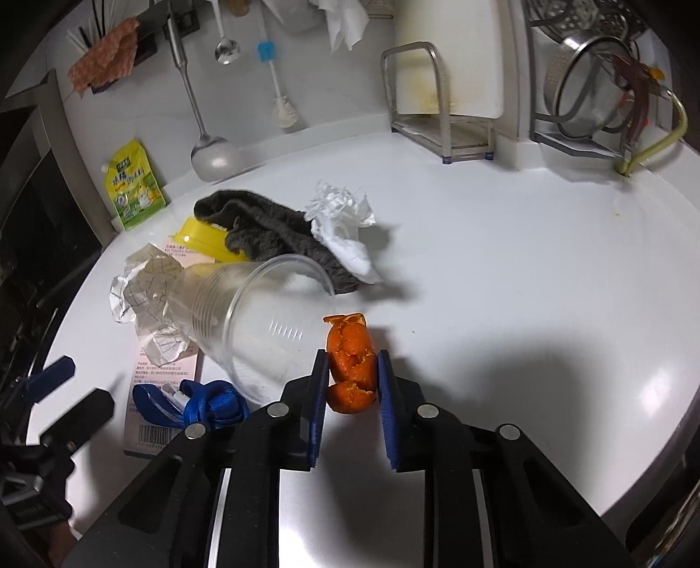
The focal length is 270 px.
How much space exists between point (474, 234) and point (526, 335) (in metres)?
0.10

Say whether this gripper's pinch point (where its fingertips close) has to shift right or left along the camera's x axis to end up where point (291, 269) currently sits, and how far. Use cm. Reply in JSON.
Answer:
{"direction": "left", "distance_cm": 2.8}

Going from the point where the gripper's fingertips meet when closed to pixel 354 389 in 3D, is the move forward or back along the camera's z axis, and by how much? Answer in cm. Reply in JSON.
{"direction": "back", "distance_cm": 2.4}

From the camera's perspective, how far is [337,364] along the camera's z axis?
0.375ft

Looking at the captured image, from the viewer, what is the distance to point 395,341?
147 millimetres

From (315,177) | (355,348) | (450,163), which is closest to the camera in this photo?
(355,348)

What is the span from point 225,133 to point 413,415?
1.776ft

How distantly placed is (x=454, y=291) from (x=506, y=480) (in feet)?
0.42

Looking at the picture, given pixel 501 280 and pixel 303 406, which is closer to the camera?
pixel 303 406

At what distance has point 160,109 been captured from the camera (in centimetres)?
31.8

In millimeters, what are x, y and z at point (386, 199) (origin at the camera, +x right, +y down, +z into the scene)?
(35, -98, 255)

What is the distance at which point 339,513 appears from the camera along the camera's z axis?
0.295 ft

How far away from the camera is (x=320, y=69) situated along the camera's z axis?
0.35 metres

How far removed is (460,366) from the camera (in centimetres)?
12.8

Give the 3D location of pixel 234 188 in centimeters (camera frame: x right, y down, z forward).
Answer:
(-19.3, -18.2, 38.8)

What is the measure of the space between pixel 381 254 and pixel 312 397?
135mm

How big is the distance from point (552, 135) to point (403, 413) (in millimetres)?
377

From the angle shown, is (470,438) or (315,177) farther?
(315,177)

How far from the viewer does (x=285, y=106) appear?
1.262ft

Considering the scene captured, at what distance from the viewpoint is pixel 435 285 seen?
168 mm

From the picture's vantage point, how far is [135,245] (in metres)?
0.35

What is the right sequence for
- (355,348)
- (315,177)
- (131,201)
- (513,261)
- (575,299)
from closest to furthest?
1. (355,348)
2. (575,299)
3. (513,261)
4. (315,177)
5. (131,201)

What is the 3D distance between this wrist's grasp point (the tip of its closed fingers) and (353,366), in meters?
0.02

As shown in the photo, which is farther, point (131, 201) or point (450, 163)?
point (131, 201)

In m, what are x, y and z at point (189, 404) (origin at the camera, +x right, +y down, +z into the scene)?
(-0.081, 0.054, 0.110)

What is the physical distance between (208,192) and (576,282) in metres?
0.53

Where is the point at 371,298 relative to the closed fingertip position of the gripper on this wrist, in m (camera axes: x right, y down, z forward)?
(0.012, -0.036, 0.042)
